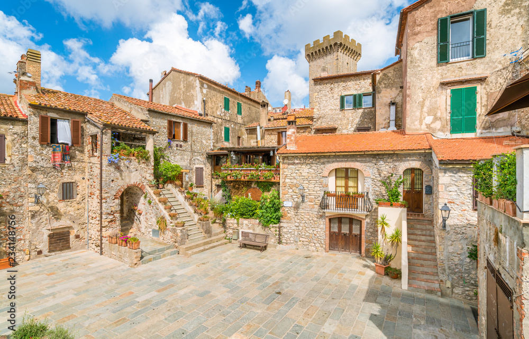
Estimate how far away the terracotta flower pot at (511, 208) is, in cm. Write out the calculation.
Opposite edges: (510, 200), (510, 215)
Real size ≈ 24.5 cm
Size in the image = 215 − 200 = 15 px
Focal length ≈ 240 px
Distance from the camera = focal length × real size ÷ size in the image = 240 × 24.5 ÷ 15 = 392.0 cm
